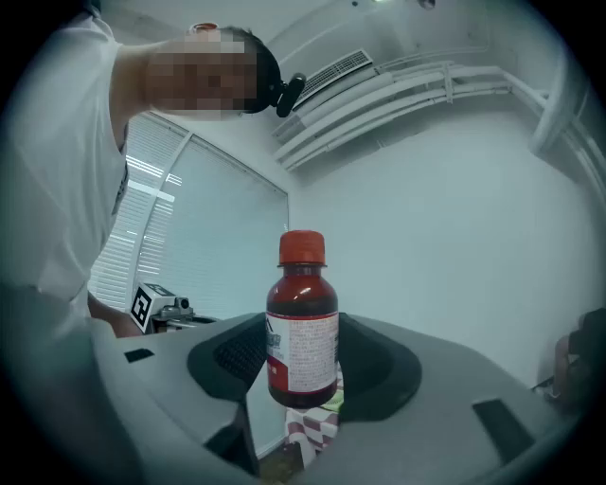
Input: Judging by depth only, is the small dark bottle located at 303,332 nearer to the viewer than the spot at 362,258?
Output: yes
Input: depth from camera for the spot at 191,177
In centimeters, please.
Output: approx. 71.9 cm
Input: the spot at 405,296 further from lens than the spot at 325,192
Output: no
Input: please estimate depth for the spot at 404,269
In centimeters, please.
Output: approx. 92.7 cm
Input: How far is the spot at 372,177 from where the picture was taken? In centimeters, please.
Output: approx. 122.4 cm
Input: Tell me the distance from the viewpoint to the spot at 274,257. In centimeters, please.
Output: approx. 113.1 cm
